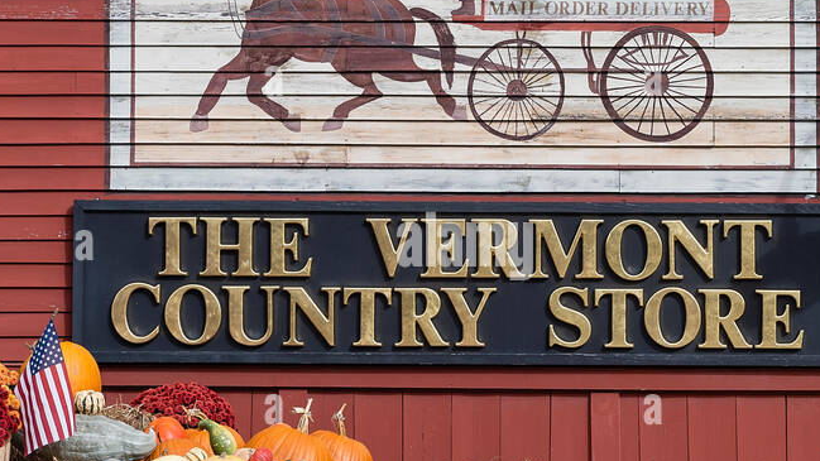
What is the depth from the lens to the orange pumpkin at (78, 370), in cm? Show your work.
Edges: (65, 340), (76, 394)
Physical size across the view ≈ 30.5 cm
Apparent size = √((76 − 65)² + (394 − 340)²) = 55 px
Focal length ≈ 1510 px
Distance from the camera = focal length × physical size / apparent size = 1510 × 30.5 / 55 = 837.4 cm
